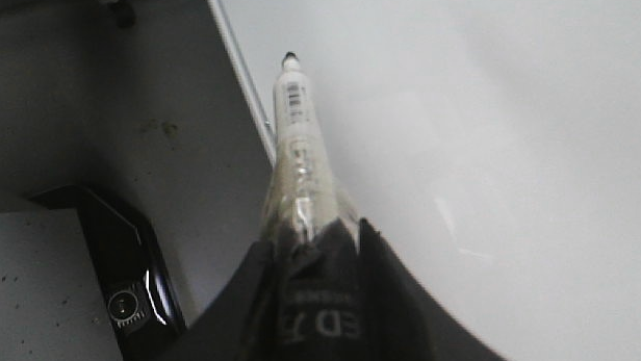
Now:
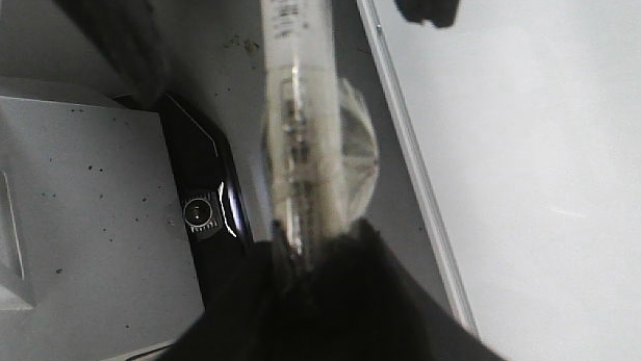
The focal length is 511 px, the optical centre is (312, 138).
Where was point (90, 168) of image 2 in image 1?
[3, 279]
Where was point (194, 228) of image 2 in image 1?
[120, 323]
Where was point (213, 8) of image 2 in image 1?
[129, 95]
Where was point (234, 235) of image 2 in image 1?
[164, 323]
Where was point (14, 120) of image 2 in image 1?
out of view
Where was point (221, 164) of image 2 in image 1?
[145, 252]
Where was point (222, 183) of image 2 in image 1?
[147, 271]
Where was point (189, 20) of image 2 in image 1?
[105, 108]
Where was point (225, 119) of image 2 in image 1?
[147, 203]
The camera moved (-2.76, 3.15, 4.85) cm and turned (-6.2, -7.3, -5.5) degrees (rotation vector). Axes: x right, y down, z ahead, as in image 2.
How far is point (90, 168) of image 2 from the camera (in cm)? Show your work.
Same point in image 1: (3, 279)
Lens distortion: small
Corrected for the turn = (3, 279) rotated by (6.2, 7.3, 5.5) degrees = (83, 189)
Shift in y = 189 - 168 = 21 px
Pixels from centre = 189 - 138 = 51 px
Depth = (focal length * move down - pixels from centre * move ahead) / shift = (511 * 3.15 - 51 * 4.85) / 21 = (1609.65 - 247.35) / 21 = 1362.3 / 21 = 64.9 cm
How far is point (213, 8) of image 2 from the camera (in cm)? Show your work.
Same point in image 1: (129, 95)
Lens distortion: small
Corrected for the turn = (129, 95) rotated by (6.2, 7.3, 5.5) degrees = (205, 27)
Shift in y = 27 - 8 = 19 px
Pixels from centre = 27 - 138 = -111 px
Depth = (focal length * move down - pixels from centre * move ahead) / shift = (511 * 3.15 - (-111) * 4.85) / 19 = (1609.65 - (-538.35)) / 19 = 2148 / 19 = 113.1 cm
